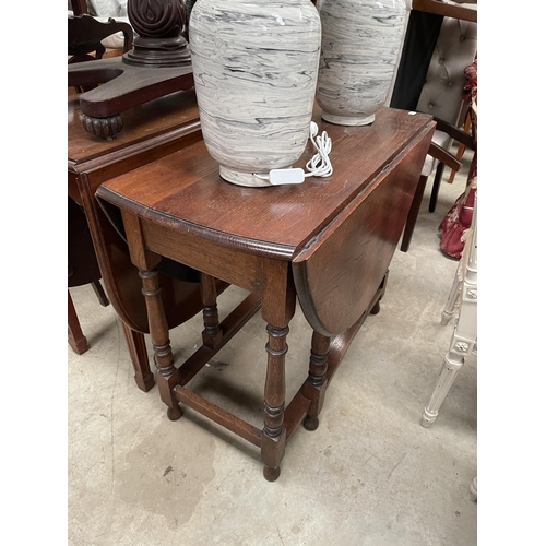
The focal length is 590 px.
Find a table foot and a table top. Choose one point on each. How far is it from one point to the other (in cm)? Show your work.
Table foot: at (103, 126), depth ≈ 168.2 cm
Table top: at (268, 206), depth ≈ 153.5 cm
Difference in the image plane ≈ 53.5 cm
Depth difference = 168.2 − 153.5 = 14.7 cm
Straight-line distance = √(difference in the image plane² + depth difference²) = √(53.5² + 14.7²) = 55.5 cm
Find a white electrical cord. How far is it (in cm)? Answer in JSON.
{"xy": [311, 165], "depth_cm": 166.9}
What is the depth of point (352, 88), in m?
1.861
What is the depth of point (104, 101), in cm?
164.6
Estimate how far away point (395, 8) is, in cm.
173.5
